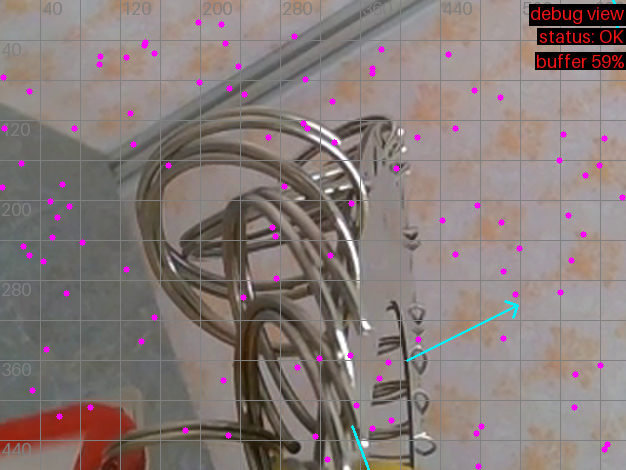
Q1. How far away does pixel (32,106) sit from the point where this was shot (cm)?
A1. 77.3 cm

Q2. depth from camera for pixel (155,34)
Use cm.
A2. 75.7 cm

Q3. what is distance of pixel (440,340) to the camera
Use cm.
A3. 76.2 cm

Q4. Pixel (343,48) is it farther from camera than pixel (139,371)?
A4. yes

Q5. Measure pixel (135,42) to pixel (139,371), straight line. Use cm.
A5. 31.6 cm

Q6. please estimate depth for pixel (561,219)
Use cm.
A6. 74.4 cm

